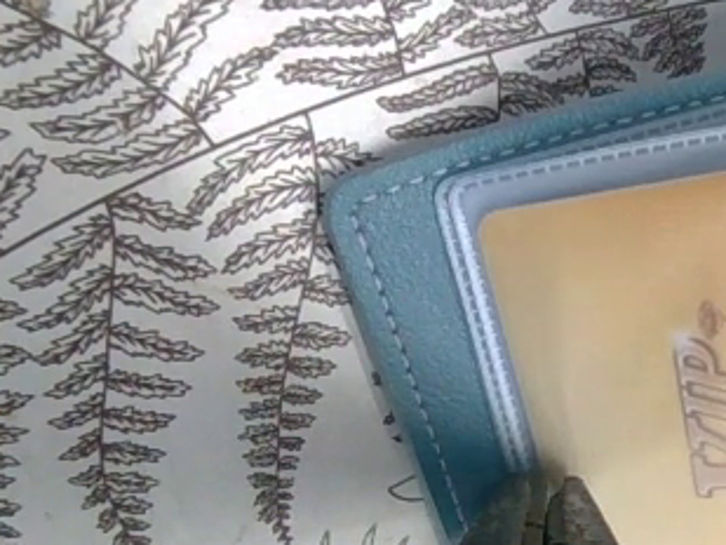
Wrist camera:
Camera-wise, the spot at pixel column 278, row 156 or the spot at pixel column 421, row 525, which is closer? the spot at pixel column 278, row 156
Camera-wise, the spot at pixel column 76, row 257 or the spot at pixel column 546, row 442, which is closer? the spot at pixel column 76, row 257
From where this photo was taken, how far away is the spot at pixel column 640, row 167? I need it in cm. around 12.5cm
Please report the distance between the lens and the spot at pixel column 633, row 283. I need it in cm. around 13.0cm
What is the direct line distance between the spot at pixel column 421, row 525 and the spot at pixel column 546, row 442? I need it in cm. around 2.2cm
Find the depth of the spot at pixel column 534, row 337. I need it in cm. around 13.4cm
